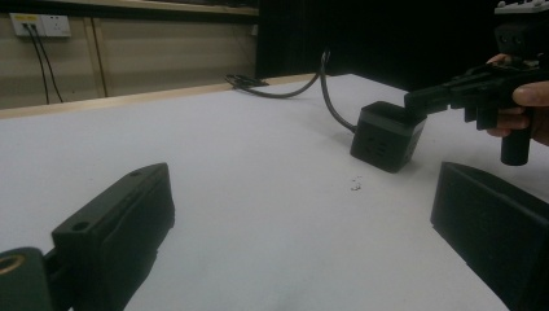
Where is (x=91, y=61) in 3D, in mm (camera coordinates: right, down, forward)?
(-807, -414, 1226)

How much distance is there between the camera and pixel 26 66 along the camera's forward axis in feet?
3.47

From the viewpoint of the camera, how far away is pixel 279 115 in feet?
1.34

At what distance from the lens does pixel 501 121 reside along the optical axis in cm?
28.2

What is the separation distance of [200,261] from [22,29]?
4.335ft

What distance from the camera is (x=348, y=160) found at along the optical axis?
0.32 m

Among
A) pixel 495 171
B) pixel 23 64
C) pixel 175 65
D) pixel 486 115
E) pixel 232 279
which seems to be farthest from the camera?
pixel 175 65

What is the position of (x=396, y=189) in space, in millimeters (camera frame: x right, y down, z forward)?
(121, 34, 278)

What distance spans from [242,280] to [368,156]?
20.2 cm

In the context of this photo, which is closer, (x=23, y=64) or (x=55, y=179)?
(x=55, y=179)

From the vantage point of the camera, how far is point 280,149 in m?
0.32

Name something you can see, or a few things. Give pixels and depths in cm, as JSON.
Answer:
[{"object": "table", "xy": [282, 197], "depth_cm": 24.6}]

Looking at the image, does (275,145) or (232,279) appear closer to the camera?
(232,279)

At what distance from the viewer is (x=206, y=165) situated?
0.28 metres

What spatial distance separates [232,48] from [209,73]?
0.21m

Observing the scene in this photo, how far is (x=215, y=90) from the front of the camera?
51.8 cm

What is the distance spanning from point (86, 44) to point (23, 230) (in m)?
1.30

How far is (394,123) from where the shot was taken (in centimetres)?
28.4
